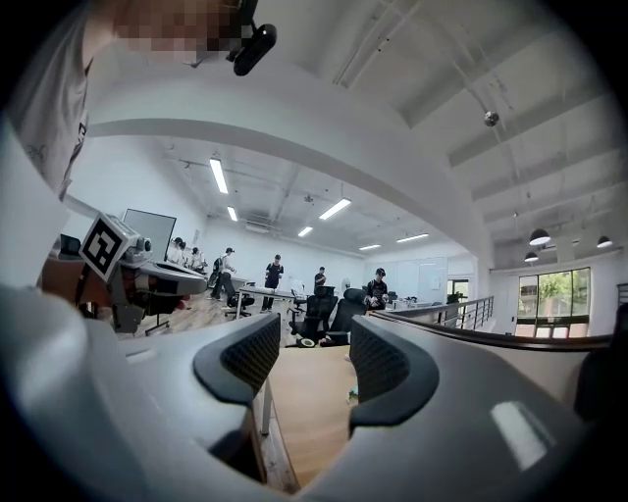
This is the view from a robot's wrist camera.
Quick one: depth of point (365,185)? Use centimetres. 137.0 centimetres
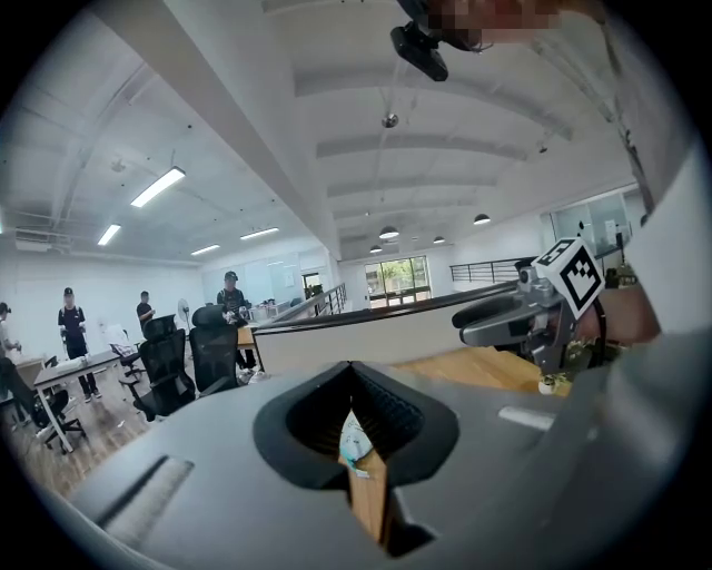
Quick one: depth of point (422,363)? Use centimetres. 74.4 centimetres
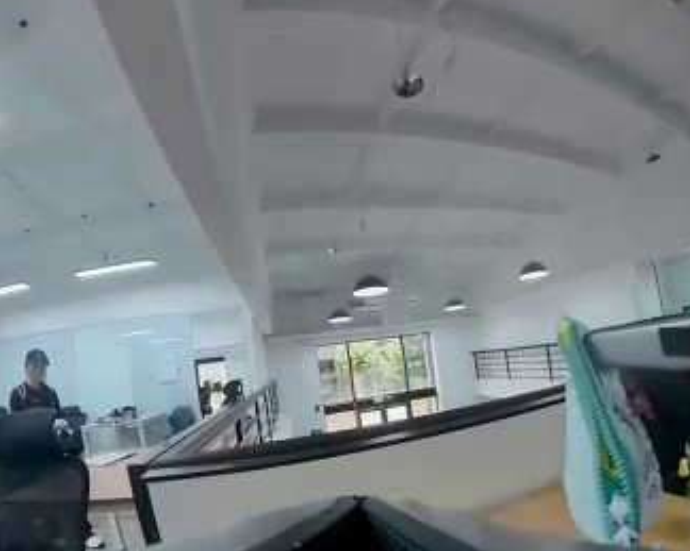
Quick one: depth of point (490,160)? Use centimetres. 444.7 centimetres
